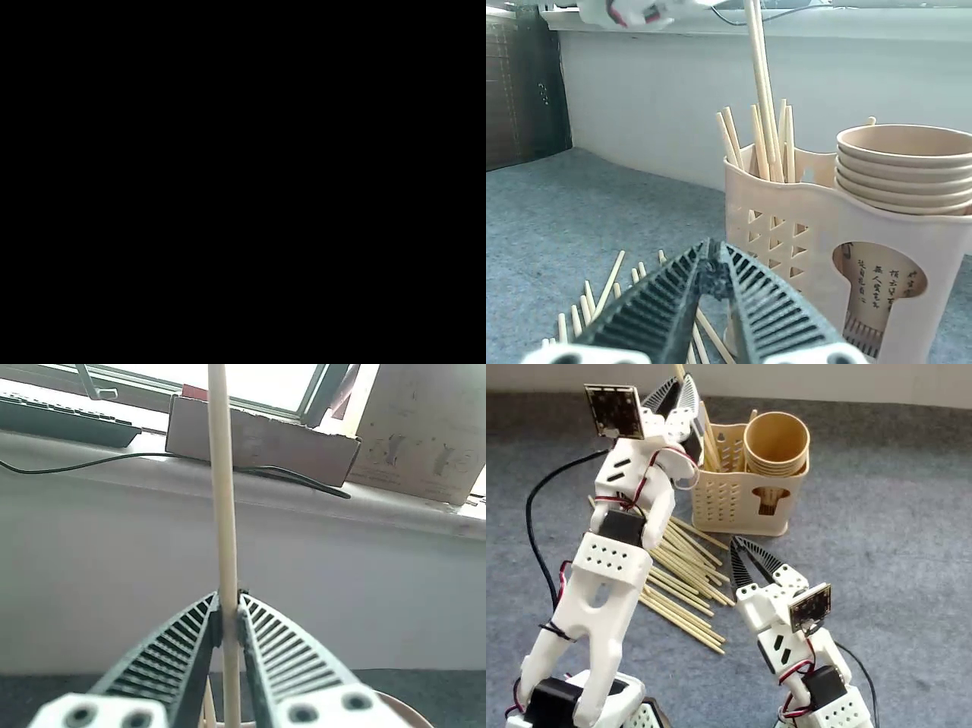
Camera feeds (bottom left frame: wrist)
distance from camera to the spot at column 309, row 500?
around 14 inches

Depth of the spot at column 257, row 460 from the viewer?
around 13 inches

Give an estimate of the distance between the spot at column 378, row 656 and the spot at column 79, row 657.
around 17 inches

